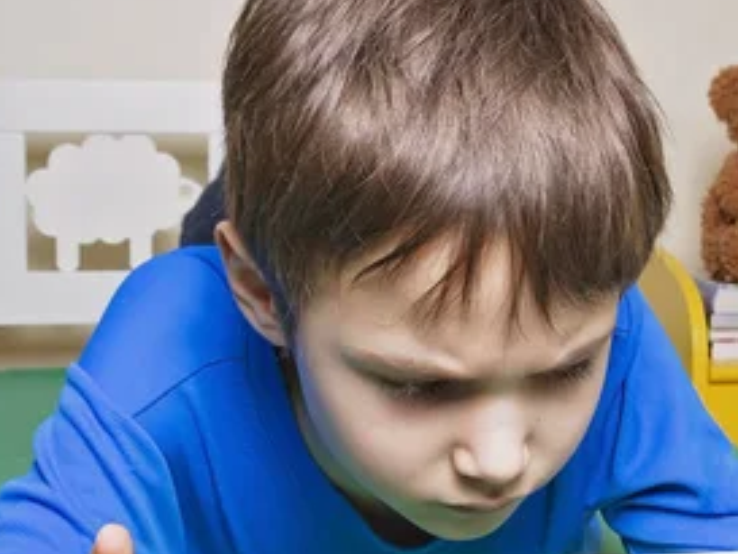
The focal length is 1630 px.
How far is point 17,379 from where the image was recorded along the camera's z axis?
210cm

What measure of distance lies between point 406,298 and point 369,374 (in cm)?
4

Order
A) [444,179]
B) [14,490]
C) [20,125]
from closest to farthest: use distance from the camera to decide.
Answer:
[444,179]
[14,490]
[20,125]

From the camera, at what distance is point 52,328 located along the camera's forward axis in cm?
232

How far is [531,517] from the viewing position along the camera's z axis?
3.28 ft

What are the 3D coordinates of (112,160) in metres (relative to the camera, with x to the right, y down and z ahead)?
(-0.35, -0.16, 2.23)

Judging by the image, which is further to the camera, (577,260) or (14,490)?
(14,490)

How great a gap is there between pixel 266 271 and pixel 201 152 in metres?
1.55

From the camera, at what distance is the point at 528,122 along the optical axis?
0.74 m

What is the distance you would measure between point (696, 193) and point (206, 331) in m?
1.51

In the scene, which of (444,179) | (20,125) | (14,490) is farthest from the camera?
(20,125)

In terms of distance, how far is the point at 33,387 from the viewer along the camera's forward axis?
2.03 m

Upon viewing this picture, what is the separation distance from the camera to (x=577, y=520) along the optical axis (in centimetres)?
102

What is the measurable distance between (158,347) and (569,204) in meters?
0.31

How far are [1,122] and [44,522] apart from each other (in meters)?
1.43

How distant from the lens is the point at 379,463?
73 cm

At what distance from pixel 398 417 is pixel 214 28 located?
163 centimetres

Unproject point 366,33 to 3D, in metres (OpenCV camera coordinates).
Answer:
(0.00, -0.11, 0.77)

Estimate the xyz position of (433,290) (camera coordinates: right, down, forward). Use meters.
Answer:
(0.03, 0.01, 0.70)

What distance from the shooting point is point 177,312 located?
97 cm

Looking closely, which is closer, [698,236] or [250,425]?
[250,425]

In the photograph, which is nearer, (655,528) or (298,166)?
(298,166)

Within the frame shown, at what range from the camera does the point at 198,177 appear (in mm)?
2375
